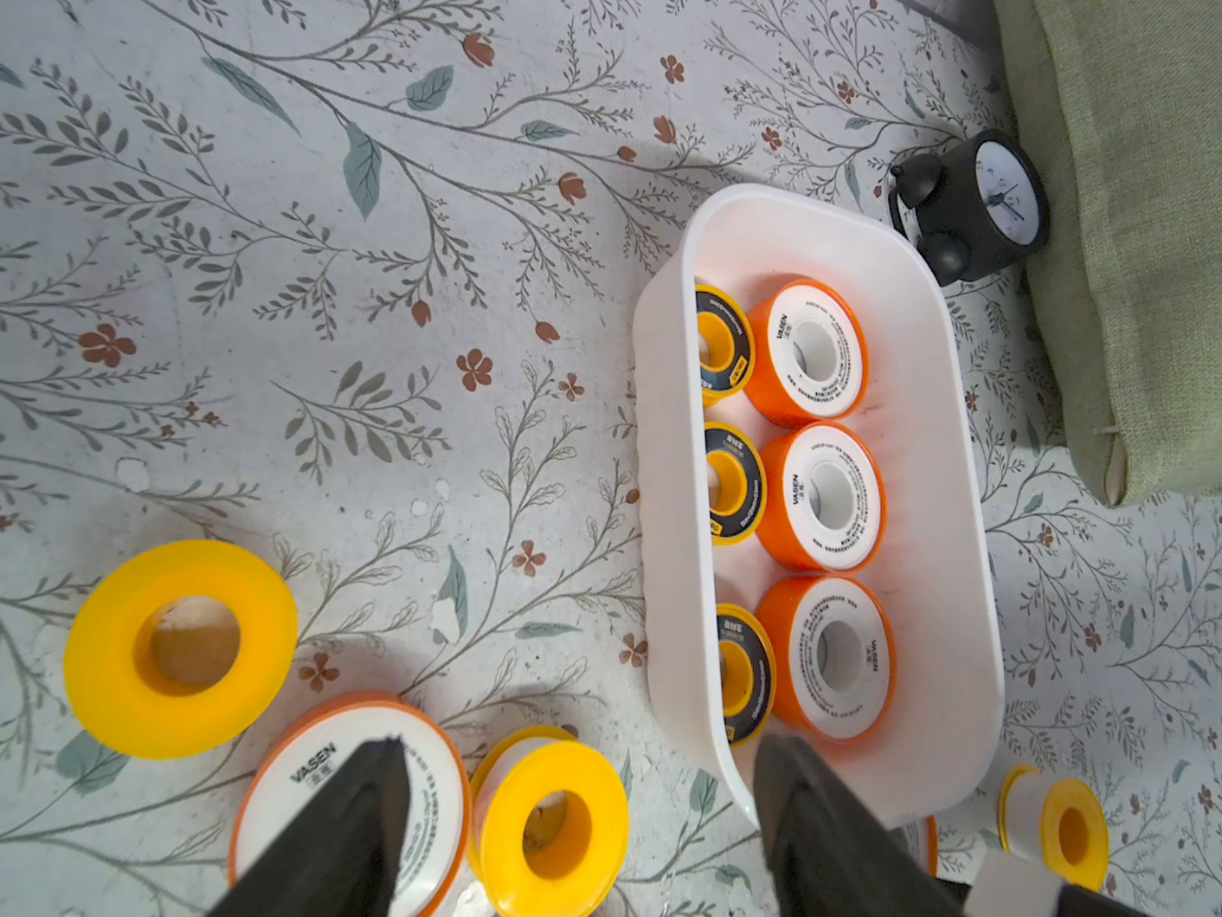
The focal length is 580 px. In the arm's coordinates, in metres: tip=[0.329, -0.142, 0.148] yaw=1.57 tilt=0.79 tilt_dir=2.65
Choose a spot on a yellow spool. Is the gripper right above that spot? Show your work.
Yellow spool: at (553, 833)
Going straight down, the gripper lands at: (436, 657)
Offset right in the image ≈ 0.049 m
Offset up in the image ≈ -0.066 m
Image right, in the arm's axes = (cos(yaw), sin(yaw)) = (cos(1.57), sin(1.57)) = (0.001, 1.000)
Image up, in the arm's axes = (-sin(yaw), cos(yaw)) = (-1.000, 0.001)
Move = offset right · image right + offset up · image up = 0.049 · (0.001, 1.000) + (-0.066) · (-1.000, 0.001) = (0.066, 0.049) m
Target = tip + move = (0.329, -0.142) + (0.066, 0.049) = (0.395, -0.093) m
Length of the move = √(0.066² + 0.049²) = 0.082 m
Lined up (within 0.02 m)? 0.082 ≥ 0.02, so no
